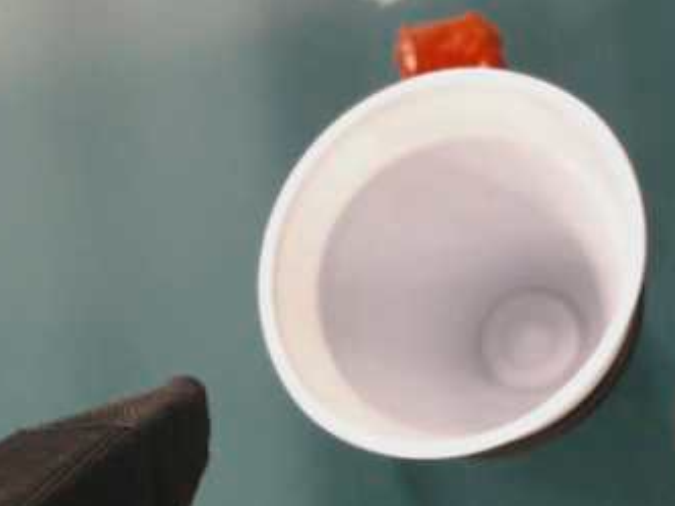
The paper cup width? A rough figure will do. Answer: about 7 centimeters
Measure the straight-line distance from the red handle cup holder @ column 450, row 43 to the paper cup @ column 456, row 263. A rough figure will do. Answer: about 5 centimeters
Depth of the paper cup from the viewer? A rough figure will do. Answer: about 30 centimeters
